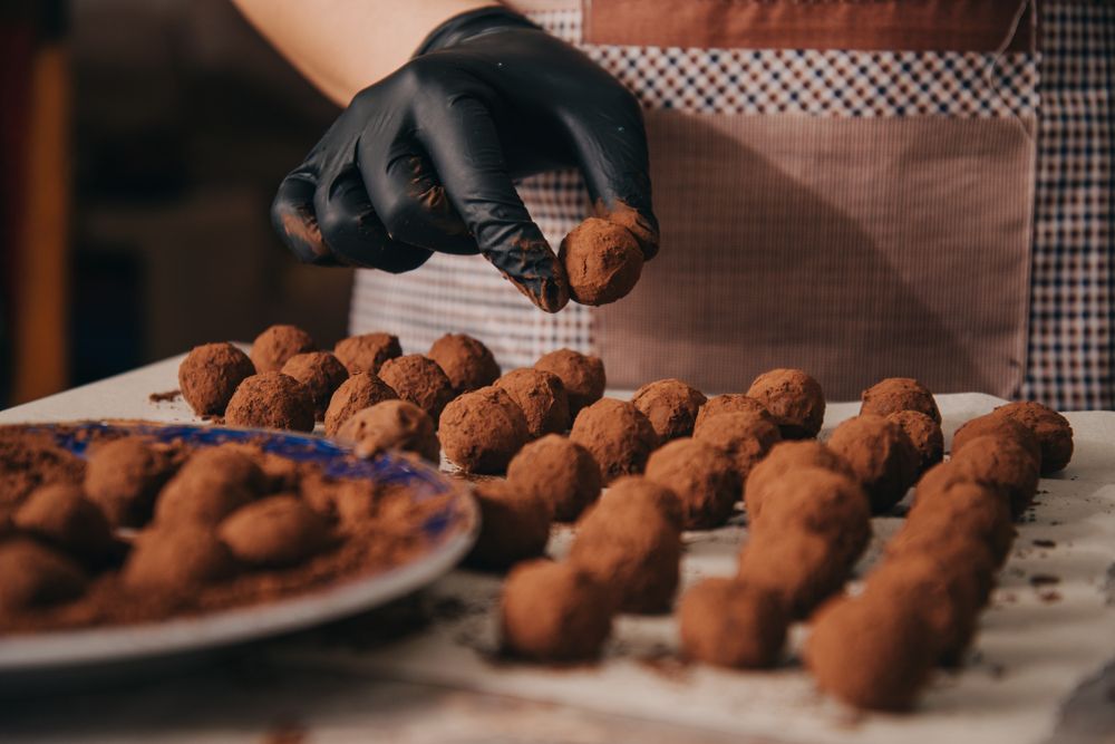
- open gripper how much for the cocoa-dusted truffle at (x=870, y=654) in m?
- 0.03 m
- Looking at the chocolate ball at (x=630, y=553), how wide is it in m?
- 0.03 m
- Find the depth of the chocolate ball at (x=630, y=553). Give it in m.
- 0.48 m
- Judging from the image, how far is the cocoa-dusted truffle at (x=870, y=654) from the chocolate ball at (x=630, y=553) in m?
- 0.07 m
